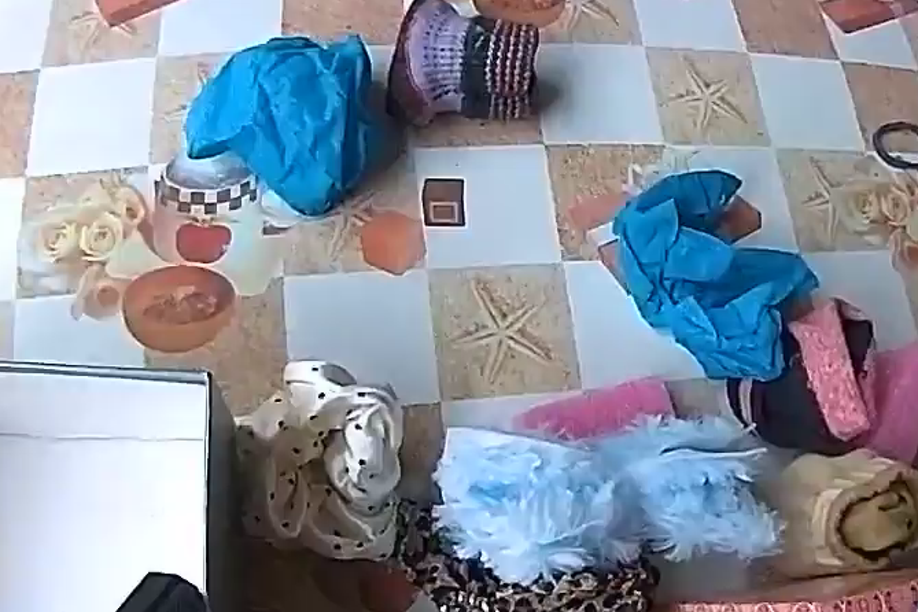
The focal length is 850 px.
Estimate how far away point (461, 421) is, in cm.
36.9
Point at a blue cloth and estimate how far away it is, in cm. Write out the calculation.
Position in the image: (707, 317)
Opposite edges: (645, 191), (783, 363)
Apparent size = sqrt((783 - 645)^2 + (363 - 191)^2) = 221 px
Actual size: about 10.0 cm
Distance = focal length * actual size / apparent size = 850 * 10.0 / 221 = 38.5 cm
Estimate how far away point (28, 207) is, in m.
0.344
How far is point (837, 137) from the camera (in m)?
0.467
